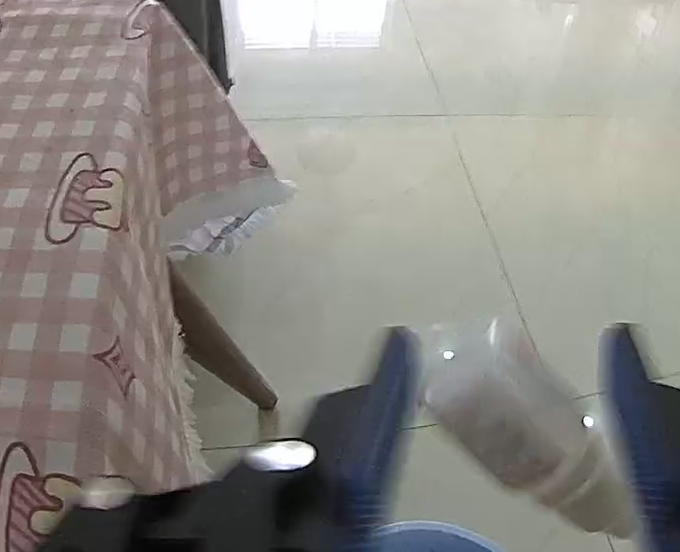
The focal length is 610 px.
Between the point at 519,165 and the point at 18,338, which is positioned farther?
the point at 519,165

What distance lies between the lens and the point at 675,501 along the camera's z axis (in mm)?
67

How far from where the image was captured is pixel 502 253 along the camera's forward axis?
1186 millimetres

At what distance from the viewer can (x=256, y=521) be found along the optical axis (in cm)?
7.3

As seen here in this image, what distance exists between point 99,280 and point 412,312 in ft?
2.930

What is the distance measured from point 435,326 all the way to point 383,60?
0.853 metres

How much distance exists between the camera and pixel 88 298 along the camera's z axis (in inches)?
8.99

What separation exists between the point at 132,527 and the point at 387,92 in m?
1.521

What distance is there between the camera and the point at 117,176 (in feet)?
0.882

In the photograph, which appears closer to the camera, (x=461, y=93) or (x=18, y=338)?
(x=18, y=338)

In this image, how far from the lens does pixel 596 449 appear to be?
4.15 inches

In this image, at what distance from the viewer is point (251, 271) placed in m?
1.141

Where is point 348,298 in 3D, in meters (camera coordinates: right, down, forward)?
(0.015, 0.041, 1.111)

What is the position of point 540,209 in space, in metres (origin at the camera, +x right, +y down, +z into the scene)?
(0.435, -0.144, 1.266)

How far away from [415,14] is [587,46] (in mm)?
572

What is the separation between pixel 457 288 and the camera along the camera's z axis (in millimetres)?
1130

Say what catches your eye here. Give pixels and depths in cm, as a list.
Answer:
- glossy tiled floor (603, 134): 144.5 cm
- pink checked tablecloth (13, 191): 25.9 cm

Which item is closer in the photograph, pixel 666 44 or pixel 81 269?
pixel 81 269
